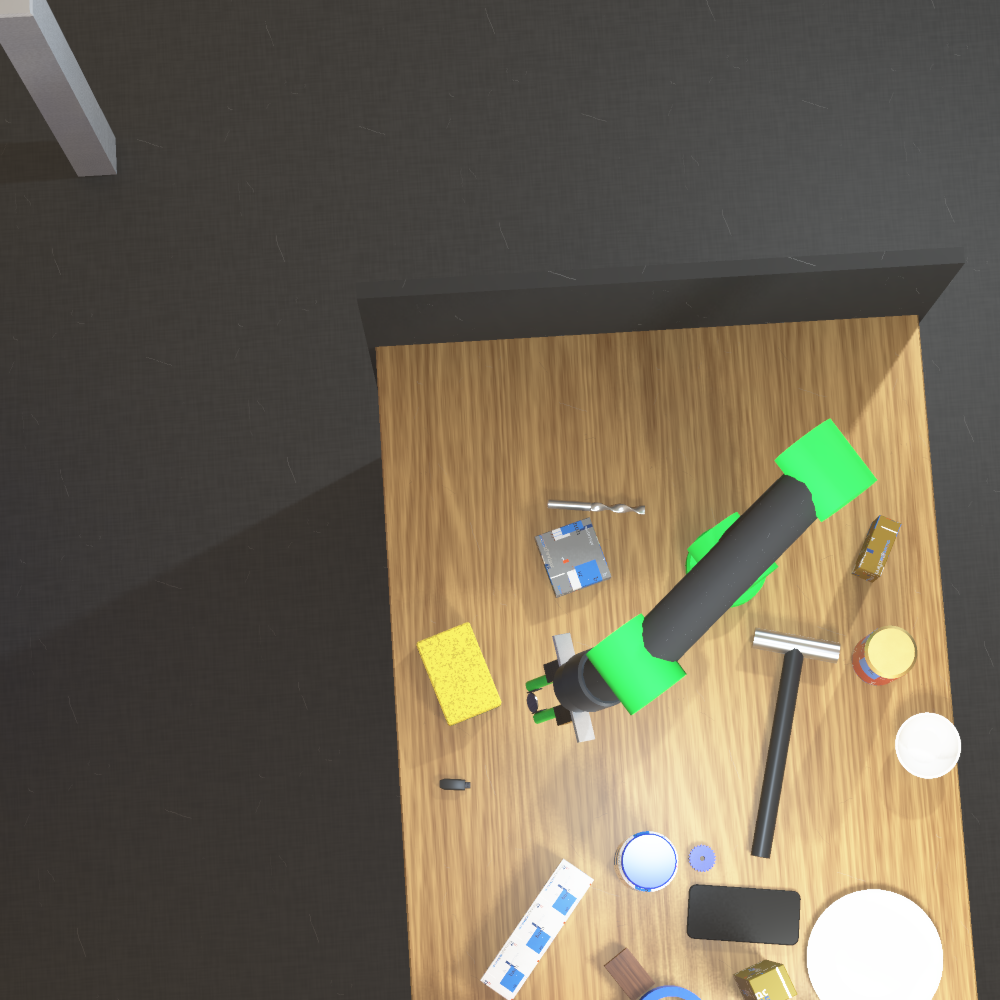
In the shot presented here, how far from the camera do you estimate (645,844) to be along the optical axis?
3.137 m

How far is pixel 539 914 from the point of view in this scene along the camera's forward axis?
3.231 metres

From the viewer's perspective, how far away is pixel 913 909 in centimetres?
325.5

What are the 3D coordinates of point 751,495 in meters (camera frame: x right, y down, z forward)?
(0.327, -0.006, 3.349)

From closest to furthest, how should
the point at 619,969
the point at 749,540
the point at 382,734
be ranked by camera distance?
the point at 749,540, the point at 619,969, the point at 382,734

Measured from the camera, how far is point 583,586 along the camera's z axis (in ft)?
10.842

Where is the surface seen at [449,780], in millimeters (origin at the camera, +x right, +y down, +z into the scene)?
(-64, 357, 3284)

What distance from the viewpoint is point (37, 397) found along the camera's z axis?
4304mm

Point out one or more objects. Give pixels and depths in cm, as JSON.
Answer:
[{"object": "jar", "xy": [646, 861], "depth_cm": 313.4}, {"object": "box", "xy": [876, 548], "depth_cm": 326.6}]

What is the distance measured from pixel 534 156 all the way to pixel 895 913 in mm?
1626

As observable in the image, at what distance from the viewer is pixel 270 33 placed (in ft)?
14.430

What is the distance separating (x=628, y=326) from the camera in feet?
10.980

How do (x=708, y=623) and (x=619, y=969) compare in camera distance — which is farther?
(x=619, y=969)

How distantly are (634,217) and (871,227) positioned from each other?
1.313ft

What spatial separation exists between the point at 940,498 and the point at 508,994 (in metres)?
1.429

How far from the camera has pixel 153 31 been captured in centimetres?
439.8

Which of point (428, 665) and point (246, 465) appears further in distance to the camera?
point (246, 465)

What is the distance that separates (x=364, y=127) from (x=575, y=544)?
1.309 m
